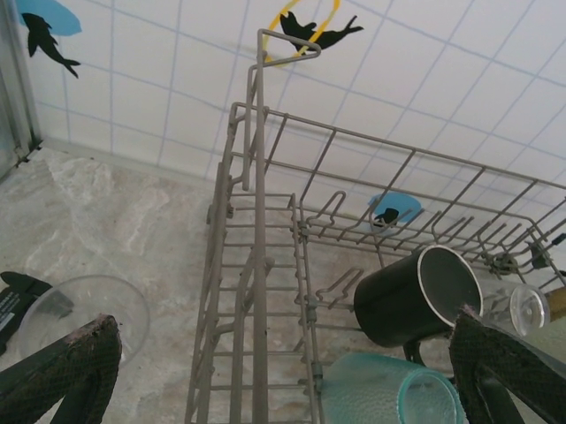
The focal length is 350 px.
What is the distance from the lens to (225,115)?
0.471m

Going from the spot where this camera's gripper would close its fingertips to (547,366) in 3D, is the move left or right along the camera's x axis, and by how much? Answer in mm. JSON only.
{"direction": "right", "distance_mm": 48}

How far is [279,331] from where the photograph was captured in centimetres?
38.6

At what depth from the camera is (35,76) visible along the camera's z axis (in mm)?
446

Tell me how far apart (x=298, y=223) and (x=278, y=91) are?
176 mm

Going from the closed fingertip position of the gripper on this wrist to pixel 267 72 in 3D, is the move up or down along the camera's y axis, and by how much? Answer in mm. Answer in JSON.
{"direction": "up", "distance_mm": 208}

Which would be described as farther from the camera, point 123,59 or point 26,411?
point 123,59

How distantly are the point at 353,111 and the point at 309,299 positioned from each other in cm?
24.9

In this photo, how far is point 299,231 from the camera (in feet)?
1.544

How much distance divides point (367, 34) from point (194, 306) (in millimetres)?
363

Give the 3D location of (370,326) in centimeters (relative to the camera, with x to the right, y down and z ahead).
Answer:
(9.1, 11.5, 35.4)

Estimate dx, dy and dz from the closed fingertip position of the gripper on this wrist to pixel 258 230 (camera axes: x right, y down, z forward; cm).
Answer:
(-1.2, -2.5, 6.0)

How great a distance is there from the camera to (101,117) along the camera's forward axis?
48.2 centimetres

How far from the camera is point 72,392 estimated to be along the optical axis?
0.081 metres

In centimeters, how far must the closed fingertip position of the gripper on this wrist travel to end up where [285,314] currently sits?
30.3

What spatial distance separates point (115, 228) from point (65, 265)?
6.9cm

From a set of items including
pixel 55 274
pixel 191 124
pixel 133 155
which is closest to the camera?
pixel 55 274

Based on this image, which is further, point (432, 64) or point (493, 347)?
point (432, 64)

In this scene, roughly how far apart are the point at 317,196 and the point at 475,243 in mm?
284

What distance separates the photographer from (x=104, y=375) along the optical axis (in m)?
0.087

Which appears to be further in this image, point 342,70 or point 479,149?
point 479,149

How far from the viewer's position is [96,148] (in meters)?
0.519

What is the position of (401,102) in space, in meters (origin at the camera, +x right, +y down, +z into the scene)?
(0.155, -0.144, 0.445)

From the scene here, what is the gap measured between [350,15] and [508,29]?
176mm

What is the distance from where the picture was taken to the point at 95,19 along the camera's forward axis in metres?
0.395

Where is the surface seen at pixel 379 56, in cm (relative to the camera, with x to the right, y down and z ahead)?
(11.6, -18.6, 40.8)

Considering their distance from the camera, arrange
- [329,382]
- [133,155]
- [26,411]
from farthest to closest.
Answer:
[133,155] > [329,382] > [26,411]
